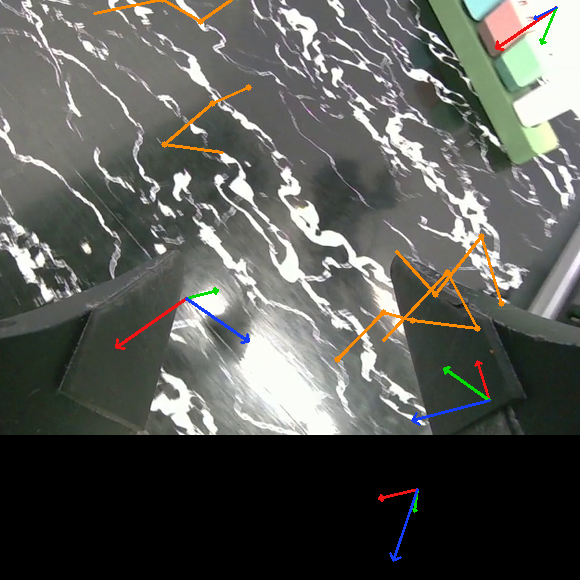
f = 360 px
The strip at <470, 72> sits four hundred sixteen millimetres from the camera.
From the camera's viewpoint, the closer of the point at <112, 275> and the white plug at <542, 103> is the point at <112, 275>.
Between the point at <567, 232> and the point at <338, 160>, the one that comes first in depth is the point at <338, 160>.
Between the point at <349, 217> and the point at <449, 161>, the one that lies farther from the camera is the point at <449, 161>.
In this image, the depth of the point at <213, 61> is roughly three hundred nineteen millimetres.
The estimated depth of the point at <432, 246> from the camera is three hundred forty-six millimetres.
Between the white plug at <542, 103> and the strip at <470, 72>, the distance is ninety millimetres.
